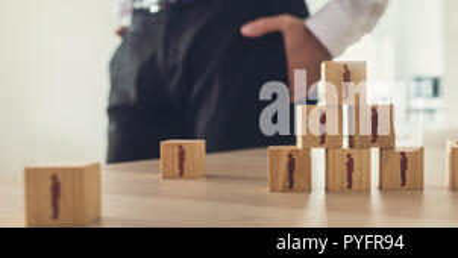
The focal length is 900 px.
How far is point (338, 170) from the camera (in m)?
0.779
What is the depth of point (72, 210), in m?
0.631
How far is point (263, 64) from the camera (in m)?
1.186
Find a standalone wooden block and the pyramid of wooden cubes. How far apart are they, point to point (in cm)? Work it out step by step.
Standalone wooden block: at (62, 195), depth ≈ 63.5 cm
Pyramid of wooden cubes: at (337, 131), depth ≈ 80.5 cm
Difference in the image plane ≈ 19.7 cm
Depth difference = 80.5 - 63.5 = 17.0 cm
Straight-line distance = sqrt(difference in the image plane^2 + depth difference^2) = sqrt(19.7^2 + 17.0^2) = 26.0 cm
